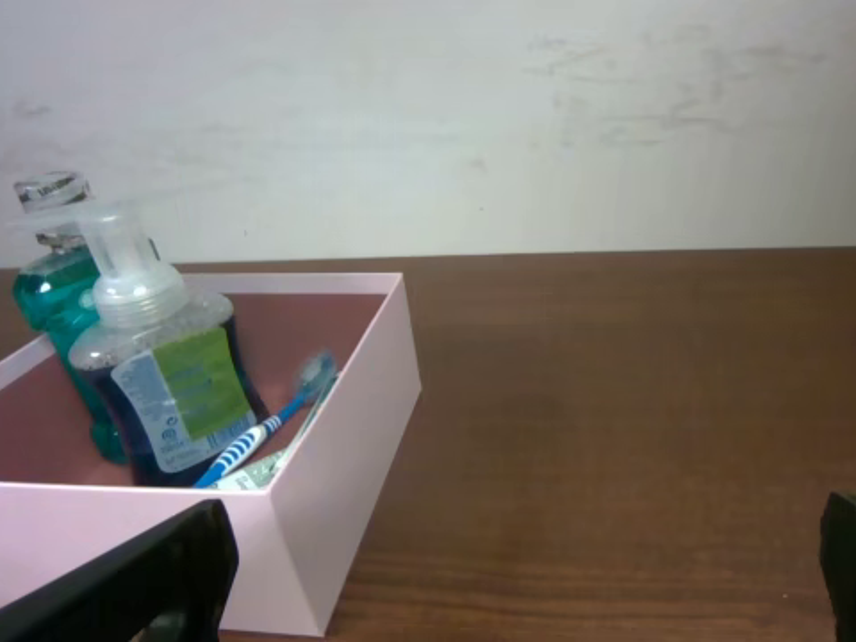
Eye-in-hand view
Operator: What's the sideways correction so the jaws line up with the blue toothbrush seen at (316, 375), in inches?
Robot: Just about 5.5 inches to the left.
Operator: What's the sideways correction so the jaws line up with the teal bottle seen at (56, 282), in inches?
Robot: Just about 9.7 inches to the left.
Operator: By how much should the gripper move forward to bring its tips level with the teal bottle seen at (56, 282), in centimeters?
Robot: Roughly 21.5 centimeters.
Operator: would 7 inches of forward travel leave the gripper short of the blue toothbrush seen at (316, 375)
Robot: Yes.
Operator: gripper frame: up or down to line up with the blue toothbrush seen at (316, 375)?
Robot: Move down.
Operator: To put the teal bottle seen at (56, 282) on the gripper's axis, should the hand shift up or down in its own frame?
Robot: Shift down.
